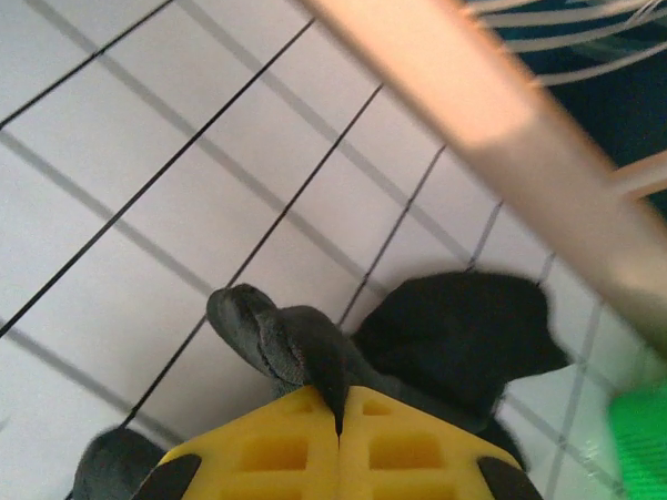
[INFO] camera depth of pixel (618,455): 51.2 centimeters
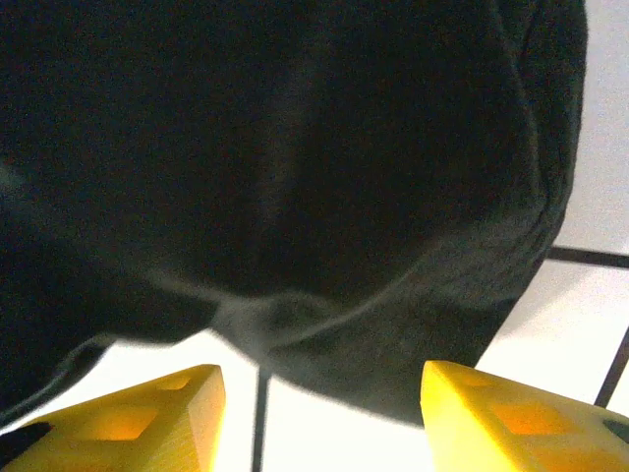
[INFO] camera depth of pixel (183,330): 10.2 centimeters
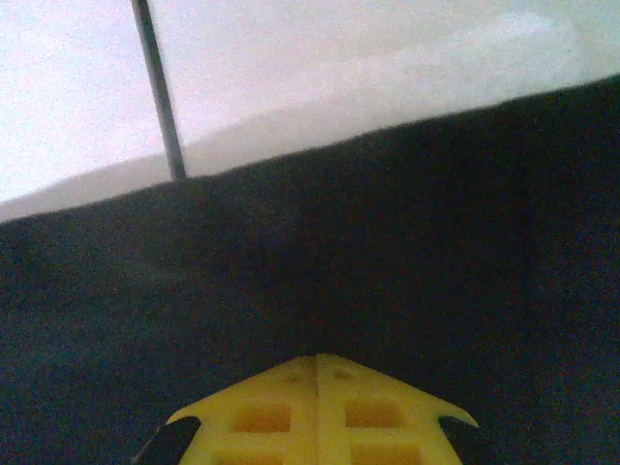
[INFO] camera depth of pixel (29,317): 10.6 centimeters
